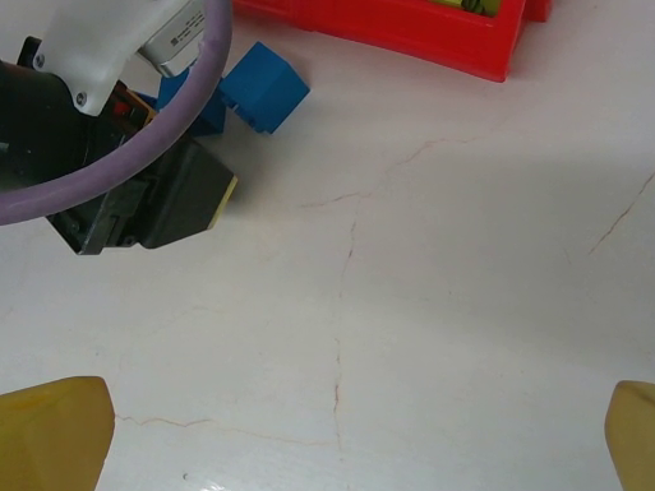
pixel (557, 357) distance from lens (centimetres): 22.9
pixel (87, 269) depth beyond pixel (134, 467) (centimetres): 5.3
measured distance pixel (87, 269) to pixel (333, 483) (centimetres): 22.2
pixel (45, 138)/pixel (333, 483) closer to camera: pixel (45, 138)
